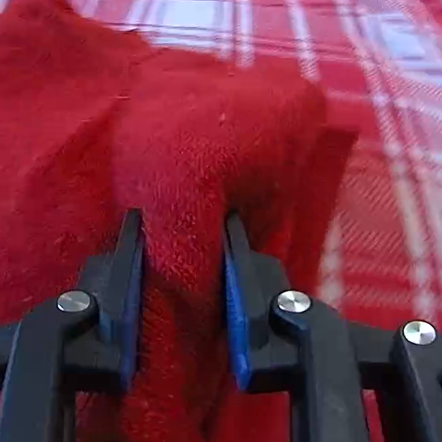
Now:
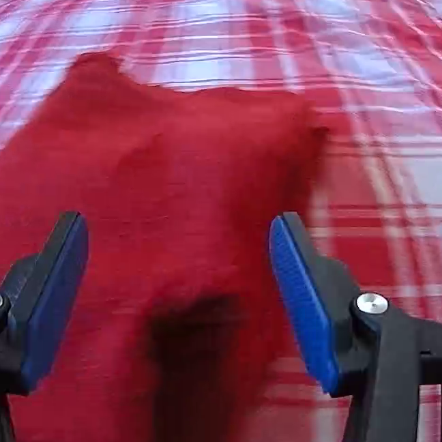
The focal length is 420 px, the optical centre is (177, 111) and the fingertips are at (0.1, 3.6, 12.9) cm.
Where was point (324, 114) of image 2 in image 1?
[343, 103]
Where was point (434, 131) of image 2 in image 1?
out of view
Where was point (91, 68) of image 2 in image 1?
out of view
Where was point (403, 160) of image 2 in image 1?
[441, 191]
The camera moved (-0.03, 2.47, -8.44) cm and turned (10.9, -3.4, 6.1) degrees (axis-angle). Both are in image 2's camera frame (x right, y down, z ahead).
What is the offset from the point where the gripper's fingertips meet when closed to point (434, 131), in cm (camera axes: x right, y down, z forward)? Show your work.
Match in image 1: out of view, so can't triangulate
Depth ≈ 26.0 cm
Right of the camera ≈ 18.4 cm
Down from the camera ≈ 1.5 cm
Offset = (right, down, depth) − fingertips = (18.4, 1.5, 26.0) − (0.1, 3.6, 12.9) = (18.3, -2.1, 13.1) cm
Would closing now pinch that exact spot? no
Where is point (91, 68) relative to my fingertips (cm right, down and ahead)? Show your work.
Match in image 1: out of view, so can't triangulate
Depth ≈ 33.8 cm
Right of the camera ≈ -7.1 cm
Down from the camera ≈ -3.5 cm
Offset = (right, down, depth) − fingertips = (-7.1, -3.5, 33.8) − (0.1, 3.6, 12.9) = (-7.2, -7.1, 20.9) cm
Would closing now pinch that exact spot? no
